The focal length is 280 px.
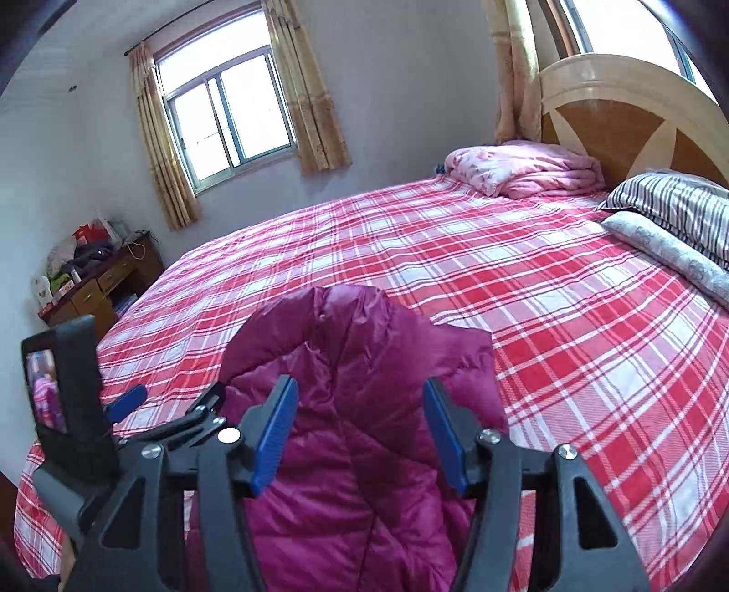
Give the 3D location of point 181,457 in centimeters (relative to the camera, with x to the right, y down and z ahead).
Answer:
(-5.3, 4.5, 6.4)

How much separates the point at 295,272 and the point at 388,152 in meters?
1.674

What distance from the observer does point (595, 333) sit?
0.253 metres

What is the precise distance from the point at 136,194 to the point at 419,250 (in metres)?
2.626

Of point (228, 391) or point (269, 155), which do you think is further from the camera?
point (269, 155)

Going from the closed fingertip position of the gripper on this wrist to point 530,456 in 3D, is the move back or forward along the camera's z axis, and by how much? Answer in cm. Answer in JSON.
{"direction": "back", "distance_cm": 6.3}

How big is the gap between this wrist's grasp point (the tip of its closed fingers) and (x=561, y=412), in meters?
0.212

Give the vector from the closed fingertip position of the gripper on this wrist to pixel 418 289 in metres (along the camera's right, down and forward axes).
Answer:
(0.098, -0.070, 0.306)

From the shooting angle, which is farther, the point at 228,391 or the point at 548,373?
the point at 548,373

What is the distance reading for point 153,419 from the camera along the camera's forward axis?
326 mm

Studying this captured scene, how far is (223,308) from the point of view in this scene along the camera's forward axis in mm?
571

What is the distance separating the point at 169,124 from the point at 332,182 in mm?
1536

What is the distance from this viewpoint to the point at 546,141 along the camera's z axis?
2.874ft

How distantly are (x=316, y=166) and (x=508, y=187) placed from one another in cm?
147.1

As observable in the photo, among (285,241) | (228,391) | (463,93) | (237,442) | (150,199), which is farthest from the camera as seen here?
(150,199)

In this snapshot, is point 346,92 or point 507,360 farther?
point 346,92

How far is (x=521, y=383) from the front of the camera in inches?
9.57

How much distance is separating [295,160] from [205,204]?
33.12 inches

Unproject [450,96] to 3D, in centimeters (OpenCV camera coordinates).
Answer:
(72.1, -163.2, 156.8)

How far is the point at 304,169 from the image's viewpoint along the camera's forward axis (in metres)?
1.839

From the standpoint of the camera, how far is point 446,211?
0.722 meters

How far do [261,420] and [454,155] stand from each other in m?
1.182

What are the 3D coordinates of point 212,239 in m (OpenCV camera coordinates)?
(-1.226, -0.614, 2.115)

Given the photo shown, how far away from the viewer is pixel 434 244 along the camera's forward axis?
1.827ft

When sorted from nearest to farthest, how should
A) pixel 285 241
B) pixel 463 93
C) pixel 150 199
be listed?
pixel 285 241 → pixel 463 93 → pixel 150 199

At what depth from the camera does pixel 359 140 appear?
1.781 m

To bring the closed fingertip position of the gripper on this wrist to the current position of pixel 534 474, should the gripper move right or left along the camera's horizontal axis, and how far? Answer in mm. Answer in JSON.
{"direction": "right", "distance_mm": 51}
